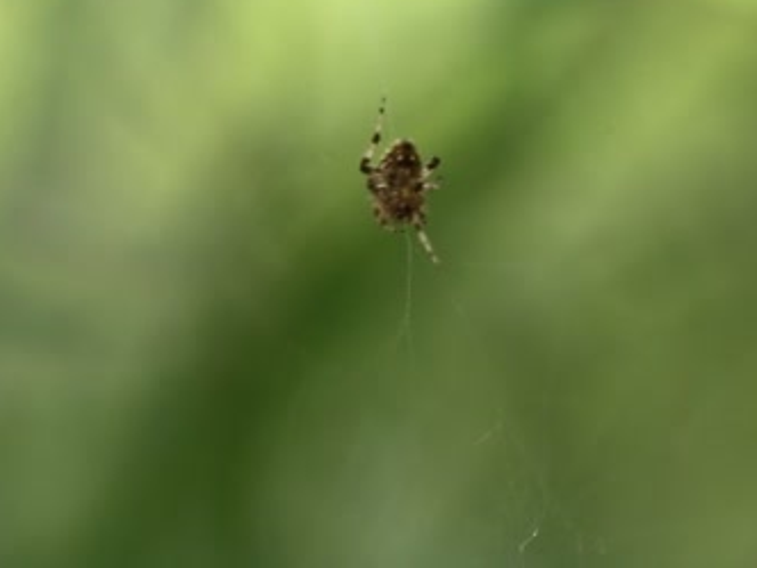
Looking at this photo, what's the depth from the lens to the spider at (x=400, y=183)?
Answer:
about 25.3 cm
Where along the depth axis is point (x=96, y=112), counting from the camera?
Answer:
about 26.3 cm
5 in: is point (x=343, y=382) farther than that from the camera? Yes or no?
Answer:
yes
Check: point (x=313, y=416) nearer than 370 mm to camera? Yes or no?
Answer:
yes
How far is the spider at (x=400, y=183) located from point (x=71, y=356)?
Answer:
about 4.1 cm
